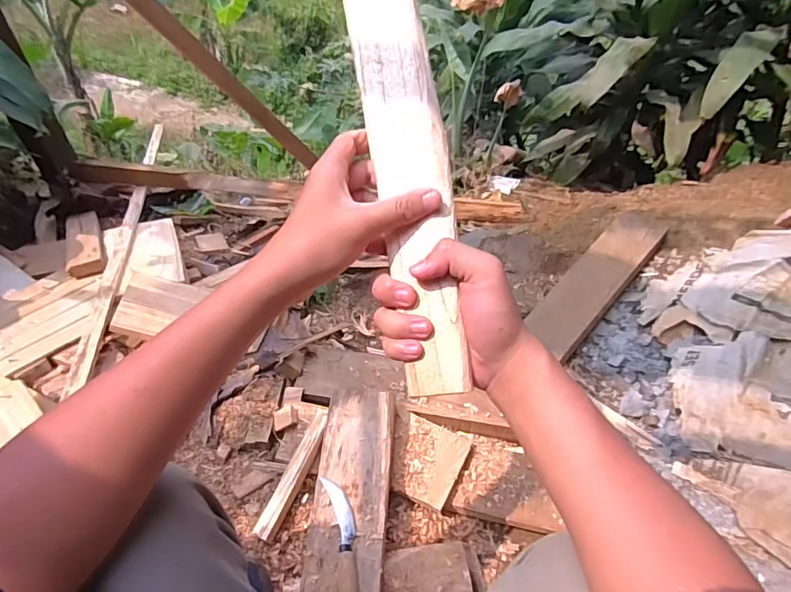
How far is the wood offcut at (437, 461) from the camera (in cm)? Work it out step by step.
Opposite edges: (439, 425), (412, 501)
Actual size ≈ 13.7 cm
Size in the image = √((439 − 412)² + (501 − 425)²) = 81 px
Focal length ≈ 490 px
Depth = focal length × actual size / size in the image = 490 × 13.7 / 81 = 82.9 cm
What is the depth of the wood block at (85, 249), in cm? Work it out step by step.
Opposite edges: (78, 214), (88, 277)
Actual size ≈ 16.7 cm
Size in the image = √((88 − 78)² + (277 − 214)²) = 64 px
Depth = focal length × actual size / size in the image = 490 × 16.7 / 64 = 127.9 cm
